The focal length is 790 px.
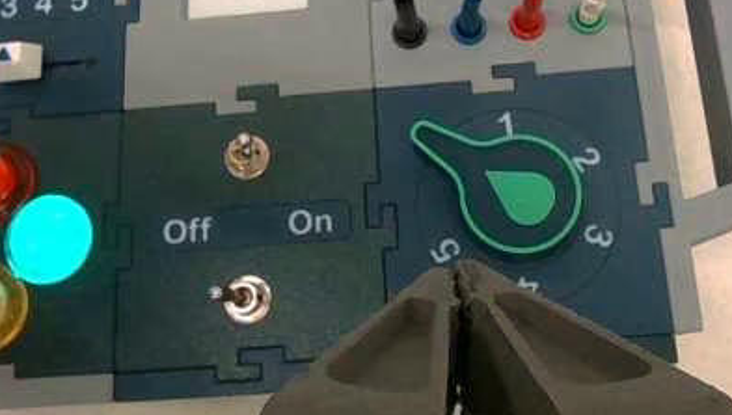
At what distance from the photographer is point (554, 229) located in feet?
0.863

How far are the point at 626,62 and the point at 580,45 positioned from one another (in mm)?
18

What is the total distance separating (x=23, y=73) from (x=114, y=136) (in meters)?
0.045

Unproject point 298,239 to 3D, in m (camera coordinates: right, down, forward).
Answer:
(-0.024, 0.011, 0.295)

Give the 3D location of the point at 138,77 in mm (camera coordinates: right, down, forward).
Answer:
(-90, -52, 317)

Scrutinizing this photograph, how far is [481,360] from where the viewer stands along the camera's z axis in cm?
11.9

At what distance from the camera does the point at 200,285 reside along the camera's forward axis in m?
0.296

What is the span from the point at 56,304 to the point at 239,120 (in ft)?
0.316

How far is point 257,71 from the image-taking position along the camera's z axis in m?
0.312

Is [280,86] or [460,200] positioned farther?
[280,86]

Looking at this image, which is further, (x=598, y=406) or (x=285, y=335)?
(x=285, y=335)

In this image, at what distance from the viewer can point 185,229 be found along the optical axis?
0.302 m

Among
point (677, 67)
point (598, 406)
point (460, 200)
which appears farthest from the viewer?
point (677, 67)

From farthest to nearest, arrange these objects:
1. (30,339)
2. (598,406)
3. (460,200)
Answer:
(30,339) > (460,200) > (598,406)

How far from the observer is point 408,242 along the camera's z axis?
0.949ft

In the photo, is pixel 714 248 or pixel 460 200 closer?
pixel 460 200

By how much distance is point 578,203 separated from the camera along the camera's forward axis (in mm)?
262

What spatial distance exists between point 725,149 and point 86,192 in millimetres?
241

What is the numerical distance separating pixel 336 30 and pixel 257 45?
0.032 m

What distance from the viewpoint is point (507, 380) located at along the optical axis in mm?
103

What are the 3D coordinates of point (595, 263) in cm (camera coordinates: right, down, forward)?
(8.1, 1.9, 27.7)

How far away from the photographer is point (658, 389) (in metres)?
0.086

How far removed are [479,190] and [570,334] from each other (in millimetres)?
168
